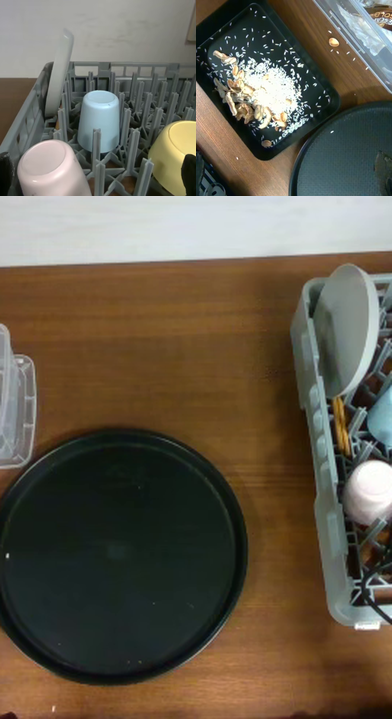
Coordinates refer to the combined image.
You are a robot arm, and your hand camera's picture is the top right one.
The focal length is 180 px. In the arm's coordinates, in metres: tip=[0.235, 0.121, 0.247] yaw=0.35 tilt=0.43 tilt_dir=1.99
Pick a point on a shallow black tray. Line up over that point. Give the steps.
Shallow black tray: pixel (197, 41)
Spot straight below the gripper: (294, 112)
Error right in the image ≈ -0.188 m
Error up in the image ≈ 0.136 m
Image right, in the arm's axes = (cos(yaw), sin(yaw)) = (cos(0.35), sin(0.35)) = (0.939, 0.343)
Image up, in the arm's axes = (-sin(yaw), cos(yaw)) = (-0.343, 0.939)
Move = error right × image right + error up × image up = -0.188 × (0.939, 0.343) + 0.136 × (-0.343, 0.939) = (-0.223, 0.063) m
Goal = tip + move = (0.235, 0.121) + (-0.223, 0.063) = (0.012, 0.184) m
Length of the move = √((-0.223)² + 0.063²) = 0.232 m
Lined up before moving (within 0.02 m)? 0.232 ≥ 0.02, so no
